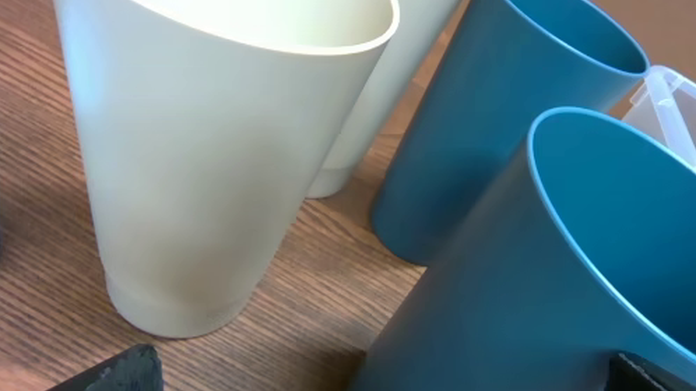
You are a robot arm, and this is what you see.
| distance camera to pixel [30, 307] (centimetres) | 20.6 |
| pixel [62, 0] depth estimate (centimetres) | 10.9 |
| pixel [545, 122] depth (centimetres) | 12.7 |
| farther target (pixel [34, 180], pixel [168, 374]) | pixel [34, 180] |
